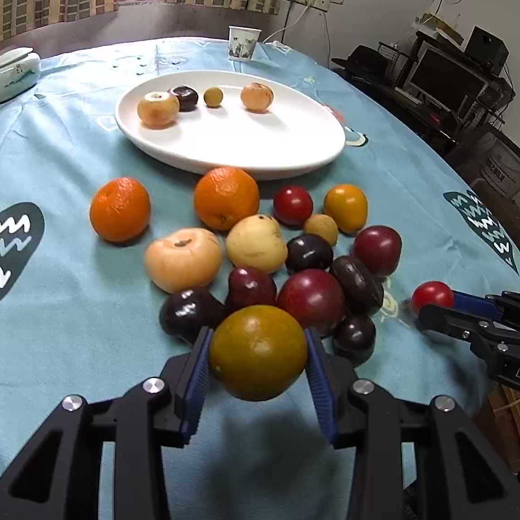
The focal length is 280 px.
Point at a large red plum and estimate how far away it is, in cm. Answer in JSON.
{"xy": [311, 299], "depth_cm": 14.7}
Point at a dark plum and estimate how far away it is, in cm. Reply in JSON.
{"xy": [189, 312], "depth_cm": 13.3}
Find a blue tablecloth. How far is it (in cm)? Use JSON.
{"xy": [30, 346], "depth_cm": 11.9}
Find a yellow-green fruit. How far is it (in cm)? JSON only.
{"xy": [258, 352], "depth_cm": 9.4}
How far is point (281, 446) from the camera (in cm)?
11.9
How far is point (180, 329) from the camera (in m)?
0.13
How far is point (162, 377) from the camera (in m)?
0.08
